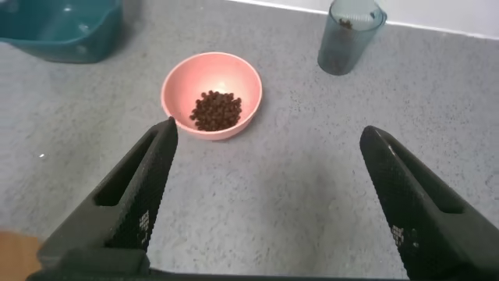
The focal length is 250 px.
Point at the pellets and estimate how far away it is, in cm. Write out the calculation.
Pixel: (217, 111)
Edge pixels: (192, 110), (241, 110)
Size in the image = 241 - 192 = 49 px
Physical size ~ 8.3 cm
Depth = focal length * physical size / size in the image = 250 * 8.3 / 49 = 42.3 cm
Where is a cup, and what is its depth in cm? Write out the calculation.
Pixel: (348, 35)
Edge pixels: (324, 30), (370, 41)
Size in the image = sqrt((370 - 324)**2 + (41 - 30)**2) = 47 px
Physical size ~ 7.4 cm
Depth = focal length * physical size / size in the image = 250 * 7.4 / 47 = 39.4 cm
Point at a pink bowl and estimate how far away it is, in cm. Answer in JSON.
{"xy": [210, 74], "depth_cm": 43.0}
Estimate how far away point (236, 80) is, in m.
0.424
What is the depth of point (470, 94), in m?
0.458
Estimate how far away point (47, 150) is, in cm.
41.1
